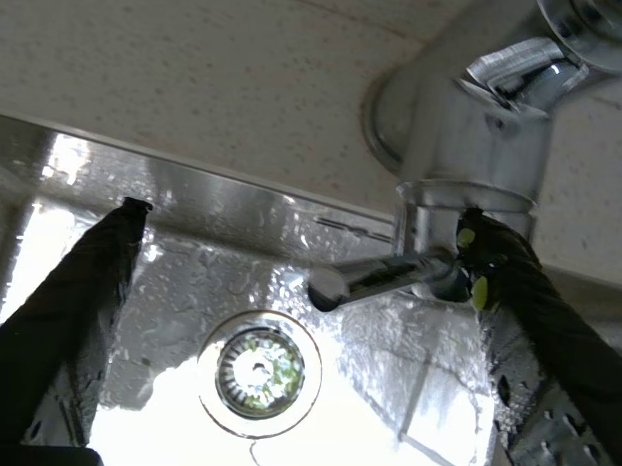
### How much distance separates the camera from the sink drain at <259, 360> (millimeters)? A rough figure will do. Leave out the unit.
405

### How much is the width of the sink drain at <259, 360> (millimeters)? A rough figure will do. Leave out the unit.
106

